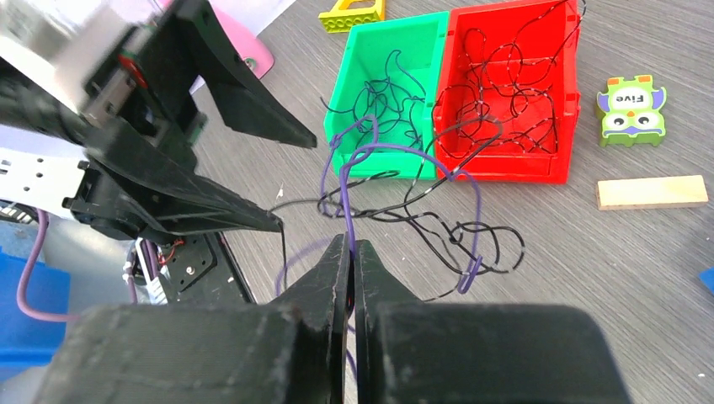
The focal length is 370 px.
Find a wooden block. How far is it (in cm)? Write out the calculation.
Pixel: (668, 191)
Opposite edges: (651, 178), (653, 208)
Size in pixels = √((653 - 651)² + (208 - 178)²) = 30 px
Real size ≈ 2.6 cm
Distance from the camera = focal length × real size / size in pixels = 370 × 2.6 / 30 = 32.1 cm
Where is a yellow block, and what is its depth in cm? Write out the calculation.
Pixel: (343, 17)
Opposite edges: (318, 16), (385, 16)
Size in pixels = 385 - 318 = 67 px
Real size ≈ 10.4 cm
Distance from the camera = focal length × real size / size in pixels = 370 × 10.4 / 67 = 57.4 cm
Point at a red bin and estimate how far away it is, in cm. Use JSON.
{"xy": [509, 94], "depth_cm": 41.1}
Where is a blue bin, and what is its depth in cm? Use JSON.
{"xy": [30, 337], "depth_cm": 49.6}
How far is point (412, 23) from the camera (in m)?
0.409
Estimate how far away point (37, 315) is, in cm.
35.6
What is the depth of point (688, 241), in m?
0.301
